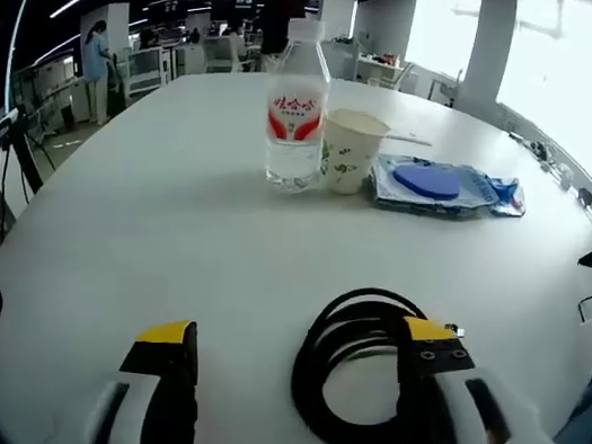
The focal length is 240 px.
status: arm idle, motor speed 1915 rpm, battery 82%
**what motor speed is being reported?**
The reported motor speed is 1915 rpm.

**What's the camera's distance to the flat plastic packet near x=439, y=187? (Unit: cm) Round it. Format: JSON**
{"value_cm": 28}

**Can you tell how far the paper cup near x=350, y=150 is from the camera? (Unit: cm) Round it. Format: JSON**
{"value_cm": 22}

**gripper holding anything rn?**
Nothing is held between the fingers, which are apart, though the right one overlaps the black cable in view and may be touching it.

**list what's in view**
A clear bottle with a red and white label, a patterned paper cup, a blue and white packet with a blue oval lid, a coiled black cable and two yellow-tipped gripper fingers are on or over a white table, with people and desks behind.

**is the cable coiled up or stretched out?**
It's coiled up in loops.

